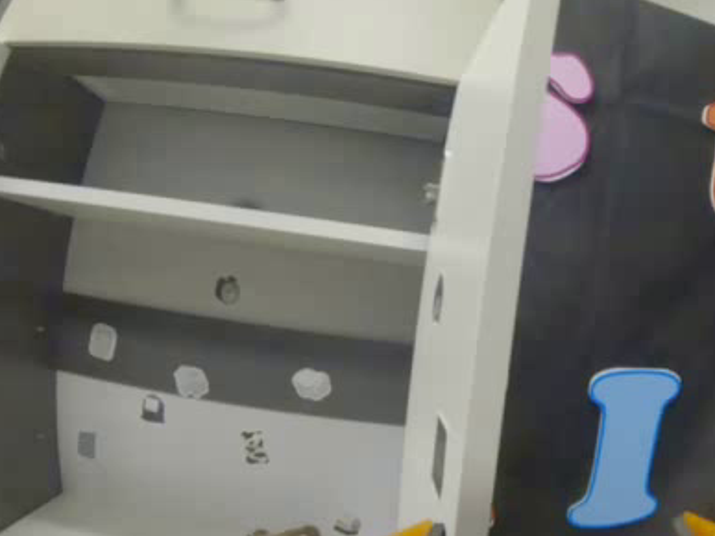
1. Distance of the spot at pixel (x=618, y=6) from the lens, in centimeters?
89 centimeters
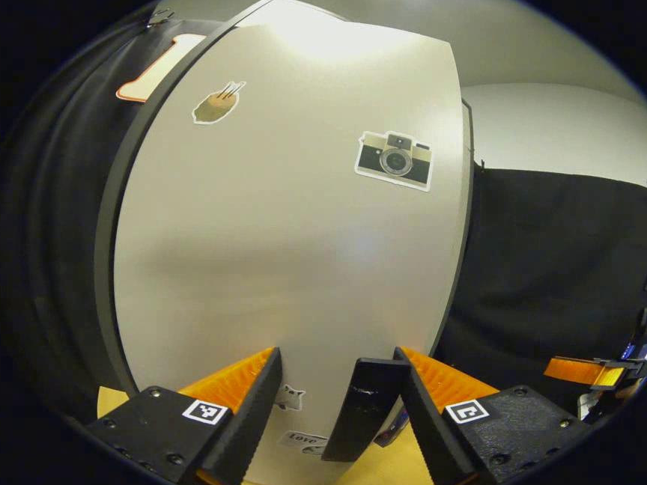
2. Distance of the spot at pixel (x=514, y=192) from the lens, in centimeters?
98 centimeters
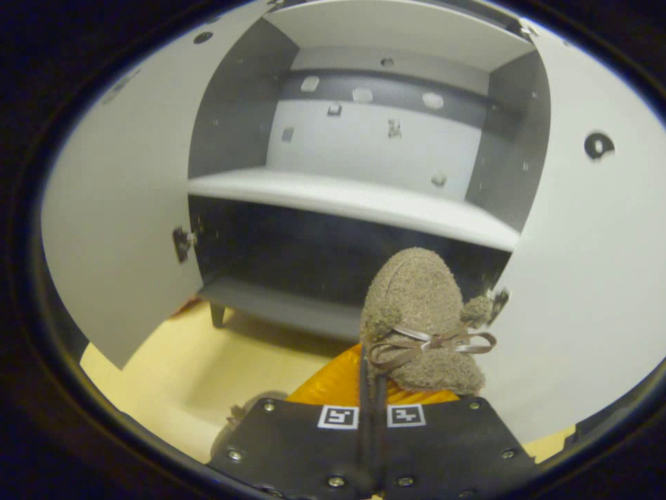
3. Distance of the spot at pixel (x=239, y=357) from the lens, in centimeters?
34 centimeters
